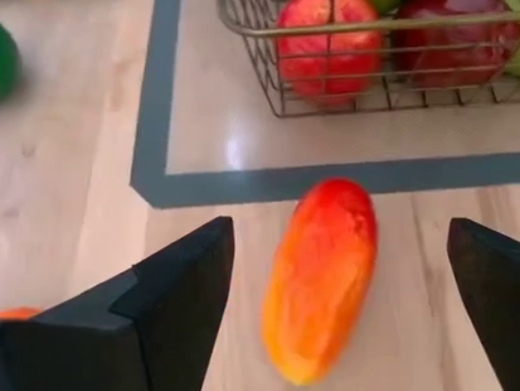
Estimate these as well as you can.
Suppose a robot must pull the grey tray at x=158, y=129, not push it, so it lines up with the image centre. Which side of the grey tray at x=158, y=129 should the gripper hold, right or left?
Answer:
right
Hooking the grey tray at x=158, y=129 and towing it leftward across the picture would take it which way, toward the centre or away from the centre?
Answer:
away from the centre
